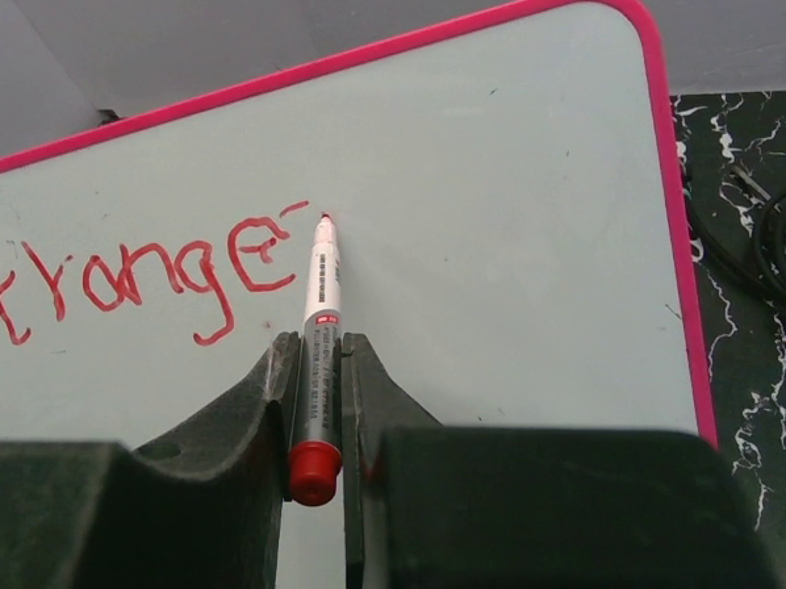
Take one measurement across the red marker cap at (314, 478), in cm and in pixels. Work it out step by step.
Actual size ≈ 1.1 cm
Edges: (314, 441), (314, 505)
Apparent size = 505 − 441 = 64 px
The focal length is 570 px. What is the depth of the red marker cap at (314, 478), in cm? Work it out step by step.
Distance = focal length × actual size / apparent size = 570 × 1.1 / 64 = 9.8 cm
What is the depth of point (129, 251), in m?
0.241
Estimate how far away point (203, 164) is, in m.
0.227
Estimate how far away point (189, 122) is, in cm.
22.4
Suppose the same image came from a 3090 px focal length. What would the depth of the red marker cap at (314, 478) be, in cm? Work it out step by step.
Distance = focal length × actual size / apparent size = 3090 × 1.1 / 64 = 53.1 cm
